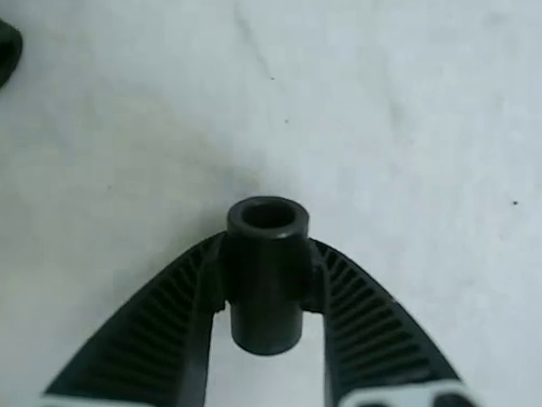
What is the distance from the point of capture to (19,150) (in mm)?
132

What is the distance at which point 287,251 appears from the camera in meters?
0.116

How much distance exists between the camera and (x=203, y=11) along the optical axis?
0.421 feet

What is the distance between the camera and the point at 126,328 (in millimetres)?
100

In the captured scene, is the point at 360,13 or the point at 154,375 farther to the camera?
the point at 360,13

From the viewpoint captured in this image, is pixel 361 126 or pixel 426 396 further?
pixel 361 126

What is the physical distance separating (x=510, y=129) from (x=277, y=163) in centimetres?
6.8

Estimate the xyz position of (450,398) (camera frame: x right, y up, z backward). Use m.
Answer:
(0.030, -0.033, -0.080)

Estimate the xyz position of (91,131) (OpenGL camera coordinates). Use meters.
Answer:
(-0.047, 0.019, -0.131)

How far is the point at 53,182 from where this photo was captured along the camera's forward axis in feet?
0.436

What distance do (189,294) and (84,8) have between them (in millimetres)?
80

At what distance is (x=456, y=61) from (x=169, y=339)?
0.104m

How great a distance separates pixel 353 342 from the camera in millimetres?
94

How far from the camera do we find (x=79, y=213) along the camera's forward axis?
134 mm

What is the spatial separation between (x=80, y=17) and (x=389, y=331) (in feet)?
0.360

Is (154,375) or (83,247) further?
(83,247)

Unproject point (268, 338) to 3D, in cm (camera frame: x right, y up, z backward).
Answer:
(-0.1, -3.5, -12.5)

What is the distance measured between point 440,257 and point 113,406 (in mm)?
98

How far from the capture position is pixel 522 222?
0.141 meters

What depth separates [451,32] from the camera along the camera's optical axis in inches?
5.20

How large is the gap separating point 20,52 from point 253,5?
0.202ft
